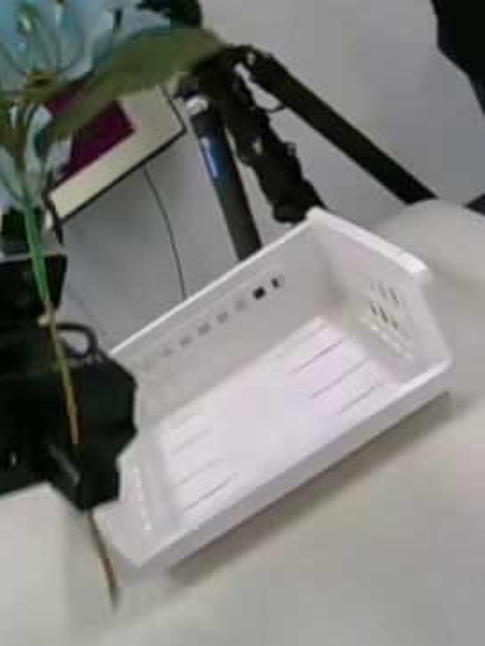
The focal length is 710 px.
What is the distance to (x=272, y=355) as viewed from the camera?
82.2cm

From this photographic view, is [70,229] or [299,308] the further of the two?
[70,229]

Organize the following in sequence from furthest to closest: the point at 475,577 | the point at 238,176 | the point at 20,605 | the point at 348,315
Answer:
the point at 238,176 > the point at 348,315 > the point at 20,605 > the point at 475,577

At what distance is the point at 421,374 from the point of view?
2.141 feet

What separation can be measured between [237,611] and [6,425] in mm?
286

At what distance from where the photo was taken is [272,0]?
6.830 feet

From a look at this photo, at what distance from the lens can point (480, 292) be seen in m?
0.729

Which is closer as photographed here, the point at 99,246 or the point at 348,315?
the point at 348,315

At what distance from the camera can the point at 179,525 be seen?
0.653 metres

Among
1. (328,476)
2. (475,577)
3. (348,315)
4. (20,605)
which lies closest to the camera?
(475,577)

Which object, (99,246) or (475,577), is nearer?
(475,577)

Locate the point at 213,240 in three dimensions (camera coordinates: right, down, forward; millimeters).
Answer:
(-94, -263, 2280)

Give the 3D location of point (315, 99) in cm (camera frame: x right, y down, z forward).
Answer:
(10.4, -32.0, 103.6)

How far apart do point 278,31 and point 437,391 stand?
5.797 ft

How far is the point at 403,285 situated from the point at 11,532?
53.3 centimetres

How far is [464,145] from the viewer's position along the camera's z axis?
94.22 inches

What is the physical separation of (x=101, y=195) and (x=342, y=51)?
857mm

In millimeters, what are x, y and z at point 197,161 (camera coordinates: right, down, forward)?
(-139, -491, 2177)

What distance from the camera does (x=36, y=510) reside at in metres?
0.817

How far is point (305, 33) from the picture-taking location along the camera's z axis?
7.005 feet

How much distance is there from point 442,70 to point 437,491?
2015 mm

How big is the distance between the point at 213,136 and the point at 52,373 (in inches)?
26.80

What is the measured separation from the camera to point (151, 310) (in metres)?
2.314
